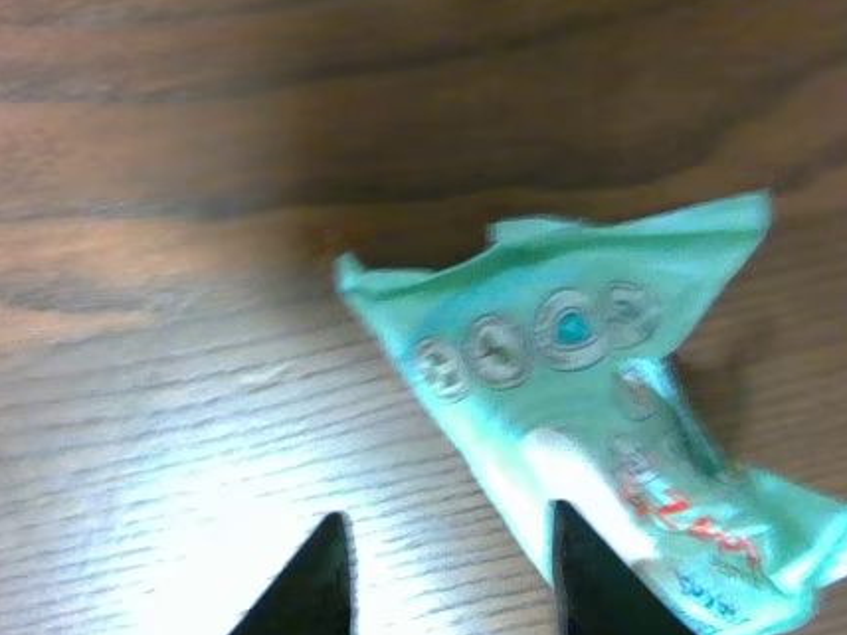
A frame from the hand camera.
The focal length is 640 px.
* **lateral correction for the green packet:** right
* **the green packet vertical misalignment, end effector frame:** 1.9 centimeters up
